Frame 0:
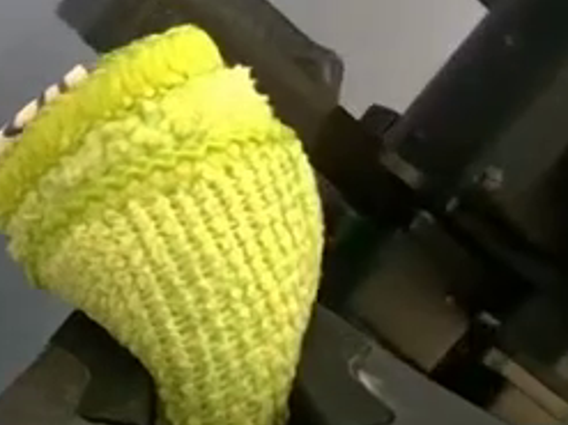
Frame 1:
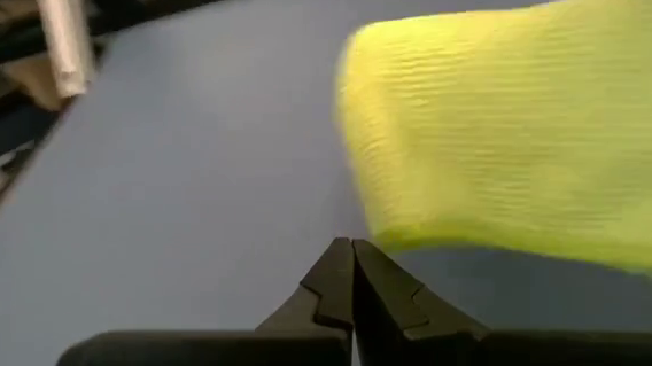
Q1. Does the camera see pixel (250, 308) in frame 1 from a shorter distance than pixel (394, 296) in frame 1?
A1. no

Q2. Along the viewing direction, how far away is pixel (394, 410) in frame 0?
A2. 6.7 centimetres

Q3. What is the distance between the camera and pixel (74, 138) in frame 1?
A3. 28.4 centimetres

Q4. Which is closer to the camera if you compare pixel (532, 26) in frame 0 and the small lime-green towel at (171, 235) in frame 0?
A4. the small lime-green towel at (171, 235) in frame 0

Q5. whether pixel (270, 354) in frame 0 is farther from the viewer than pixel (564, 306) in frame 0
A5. no

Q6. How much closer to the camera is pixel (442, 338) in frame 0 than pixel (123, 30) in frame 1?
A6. 28.7 centimetres

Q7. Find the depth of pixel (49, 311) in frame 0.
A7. 17.9 centimetres

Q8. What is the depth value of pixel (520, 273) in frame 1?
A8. 12.9 centimetres

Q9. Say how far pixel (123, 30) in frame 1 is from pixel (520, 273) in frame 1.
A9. 46.8 centimetres

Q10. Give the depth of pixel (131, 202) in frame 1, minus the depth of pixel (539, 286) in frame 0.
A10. 7.5 centimetres

